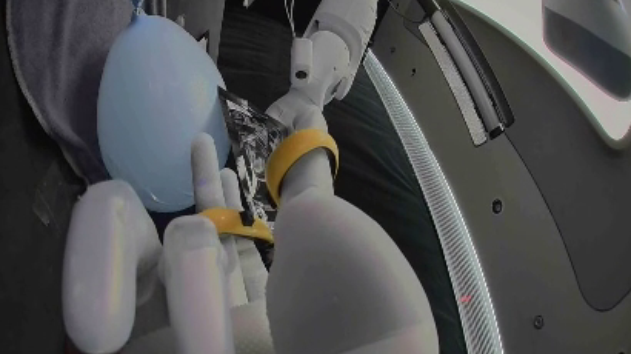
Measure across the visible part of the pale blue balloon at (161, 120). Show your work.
True size ≈ 16.8 cm
Opposite edges: (151, 16), (170, 211)
Size in the image = √((170 - 151)² + (211 - 16)²) = 196 px
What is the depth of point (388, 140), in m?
1.726
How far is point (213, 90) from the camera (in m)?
0.202
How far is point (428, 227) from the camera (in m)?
1.404
